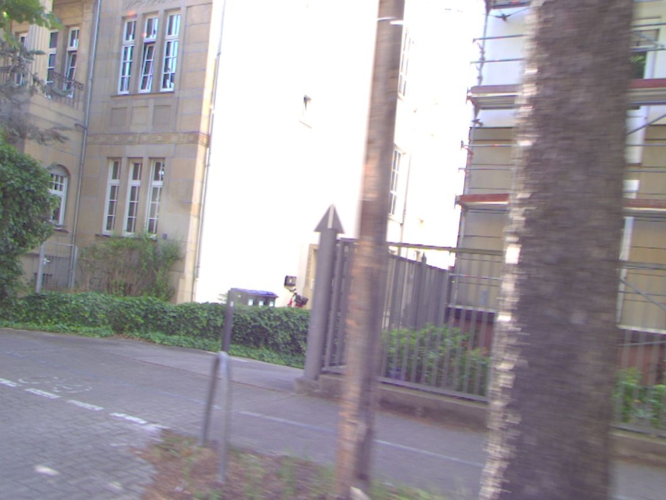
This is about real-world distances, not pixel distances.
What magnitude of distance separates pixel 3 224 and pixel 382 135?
1009cm

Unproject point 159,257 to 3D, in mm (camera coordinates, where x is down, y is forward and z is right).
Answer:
(208, 17304, -4783)

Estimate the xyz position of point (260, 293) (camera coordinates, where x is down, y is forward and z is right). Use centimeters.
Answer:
(126, 1912, -221)

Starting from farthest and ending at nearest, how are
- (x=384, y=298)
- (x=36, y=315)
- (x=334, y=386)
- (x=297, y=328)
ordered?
(x=297, y=328) → (x=36, y=315) → (x=334, y=386) → (x=384, y=298)

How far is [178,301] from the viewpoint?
17.0 meters

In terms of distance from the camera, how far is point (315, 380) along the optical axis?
8.22 m

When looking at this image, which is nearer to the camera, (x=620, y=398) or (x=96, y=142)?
(x=620, y=398)

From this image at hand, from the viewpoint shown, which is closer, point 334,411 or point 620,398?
point 620,398

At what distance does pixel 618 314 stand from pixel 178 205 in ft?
50.5

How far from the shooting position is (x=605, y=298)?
9.77 feet

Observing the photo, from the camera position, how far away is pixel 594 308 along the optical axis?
2.98 m

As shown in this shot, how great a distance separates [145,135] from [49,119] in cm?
281

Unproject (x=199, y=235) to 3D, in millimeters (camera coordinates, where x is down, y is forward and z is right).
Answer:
(-363, 17349, -3691)

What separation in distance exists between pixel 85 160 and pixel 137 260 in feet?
14.6

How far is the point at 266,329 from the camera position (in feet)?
49.1

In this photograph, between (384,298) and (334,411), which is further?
(334,411)

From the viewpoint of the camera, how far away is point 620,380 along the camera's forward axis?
117 inches

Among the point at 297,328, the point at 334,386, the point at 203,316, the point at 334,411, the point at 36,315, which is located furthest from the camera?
the point at 297,328

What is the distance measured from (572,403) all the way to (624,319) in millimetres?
478

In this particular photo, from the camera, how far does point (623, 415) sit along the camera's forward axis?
310cm

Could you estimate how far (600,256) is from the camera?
3.00 meters

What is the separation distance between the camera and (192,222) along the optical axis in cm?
1714

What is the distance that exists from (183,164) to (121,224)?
2.75 meters
